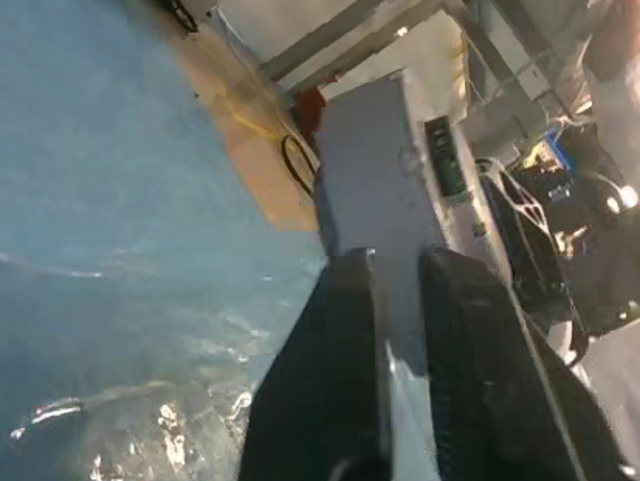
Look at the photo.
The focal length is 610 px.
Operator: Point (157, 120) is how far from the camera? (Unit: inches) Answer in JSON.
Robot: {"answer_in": 18.3}
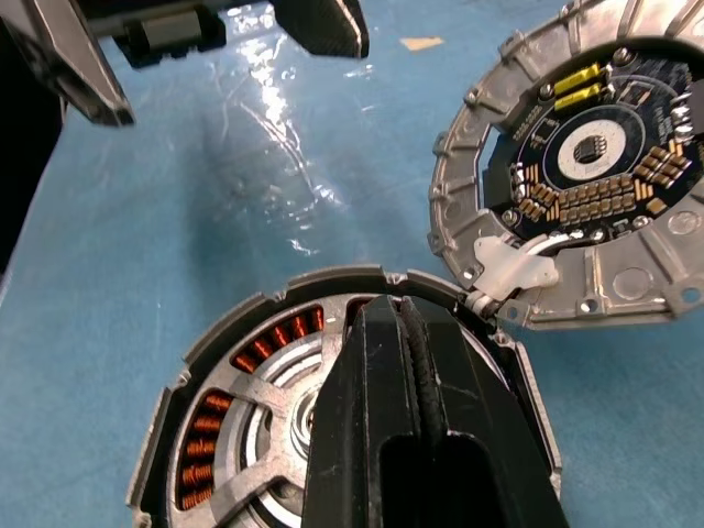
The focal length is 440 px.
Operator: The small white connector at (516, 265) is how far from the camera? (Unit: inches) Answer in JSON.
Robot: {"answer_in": 4.1}
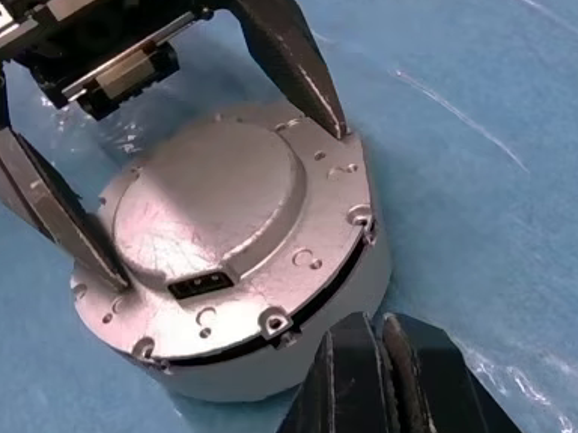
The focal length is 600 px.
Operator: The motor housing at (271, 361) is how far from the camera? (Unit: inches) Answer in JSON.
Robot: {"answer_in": 6.0}
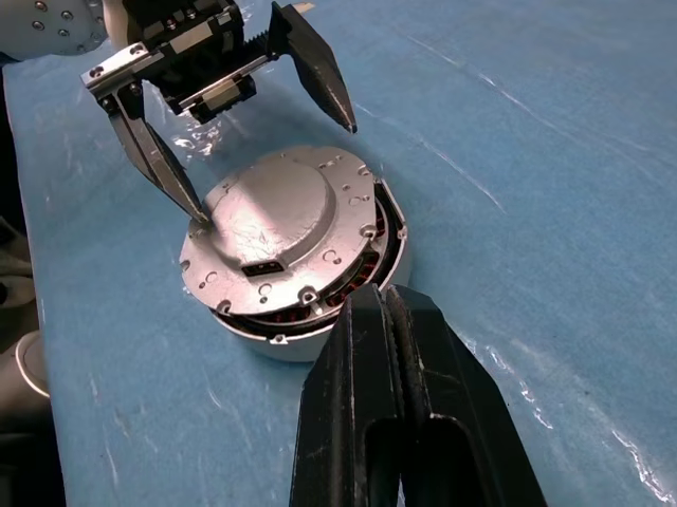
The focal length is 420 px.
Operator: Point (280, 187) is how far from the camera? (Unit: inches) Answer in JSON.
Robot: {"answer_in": 7.1}
